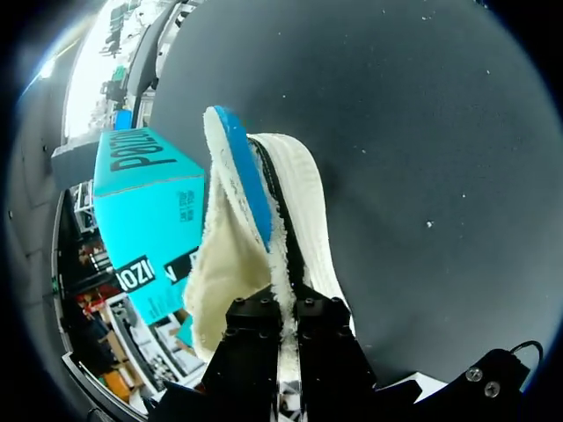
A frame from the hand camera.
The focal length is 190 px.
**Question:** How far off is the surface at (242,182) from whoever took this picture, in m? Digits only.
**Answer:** 0.08

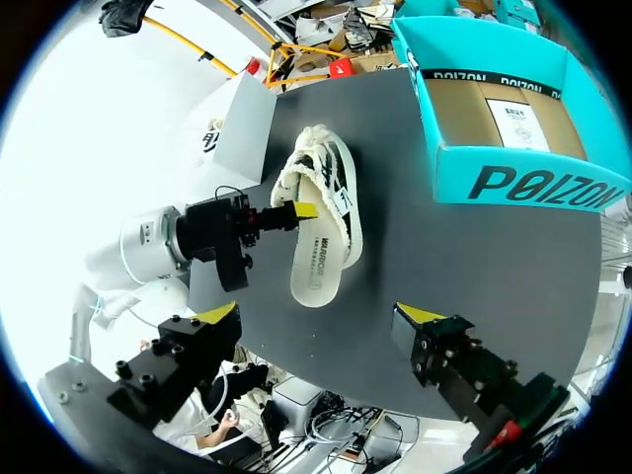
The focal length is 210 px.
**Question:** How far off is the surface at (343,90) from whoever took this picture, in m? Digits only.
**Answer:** 0.39

